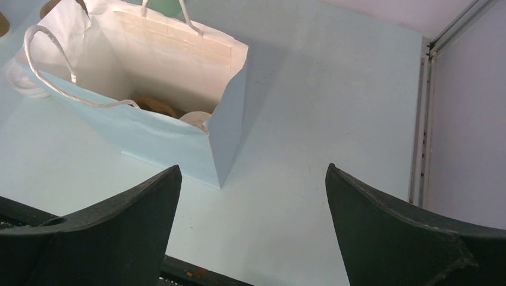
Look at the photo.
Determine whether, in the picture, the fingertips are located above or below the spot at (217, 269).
above

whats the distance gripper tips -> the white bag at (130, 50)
32.4 centimeters

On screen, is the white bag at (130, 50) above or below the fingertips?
above

